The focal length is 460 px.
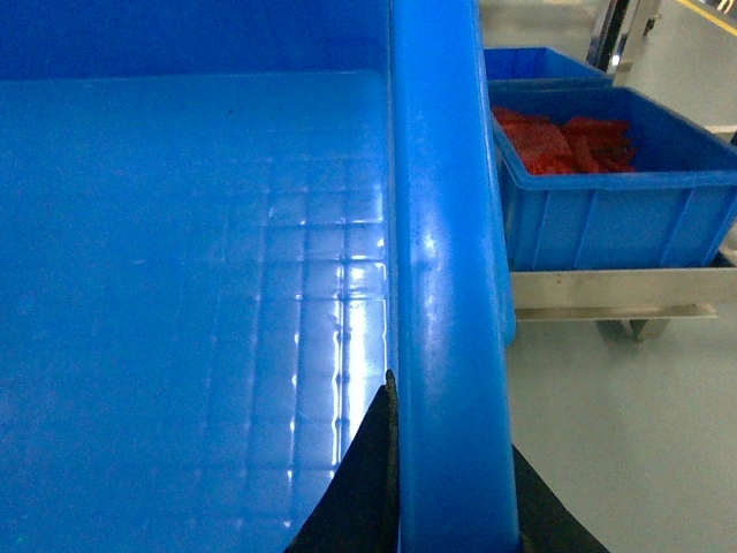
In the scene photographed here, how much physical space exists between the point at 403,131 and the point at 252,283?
17.9 centimetres

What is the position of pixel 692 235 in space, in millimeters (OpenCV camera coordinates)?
(471, -75, 684)

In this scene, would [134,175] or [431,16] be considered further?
[134,175]

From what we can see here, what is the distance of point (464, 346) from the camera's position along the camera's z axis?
70mm

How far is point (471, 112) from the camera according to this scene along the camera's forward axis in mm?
82

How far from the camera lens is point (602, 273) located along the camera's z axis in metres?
0.710

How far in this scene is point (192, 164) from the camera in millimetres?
270

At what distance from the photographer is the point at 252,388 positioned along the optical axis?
22.4 cm

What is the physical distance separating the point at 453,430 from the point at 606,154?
1.015 meters

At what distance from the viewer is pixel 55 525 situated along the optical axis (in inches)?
7.99

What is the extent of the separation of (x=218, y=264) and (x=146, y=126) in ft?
0.350

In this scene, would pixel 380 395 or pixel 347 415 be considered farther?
pixel 347 415

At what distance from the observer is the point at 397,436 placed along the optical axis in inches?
2.80

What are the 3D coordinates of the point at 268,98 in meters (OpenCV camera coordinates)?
(-0.066, -0.115, 0.281)

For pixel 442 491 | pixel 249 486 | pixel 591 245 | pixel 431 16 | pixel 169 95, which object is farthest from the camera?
pixel 591 245

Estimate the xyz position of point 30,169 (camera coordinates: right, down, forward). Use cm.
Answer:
(-20.6, -6.9, 27.3)

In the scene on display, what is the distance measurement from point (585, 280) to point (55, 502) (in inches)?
27.47

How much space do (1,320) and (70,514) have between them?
10.5cm

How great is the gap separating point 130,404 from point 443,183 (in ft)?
0.692

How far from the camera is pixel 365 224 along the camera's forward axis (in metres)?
0.251

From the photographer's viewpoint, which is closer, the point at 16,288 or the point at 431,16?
the point at 431,16

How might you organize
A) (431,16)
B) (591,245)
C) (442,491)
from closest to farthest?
(442,491), (431,16), (591,245)

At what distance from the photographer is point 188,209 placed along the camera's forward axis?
26.0cm
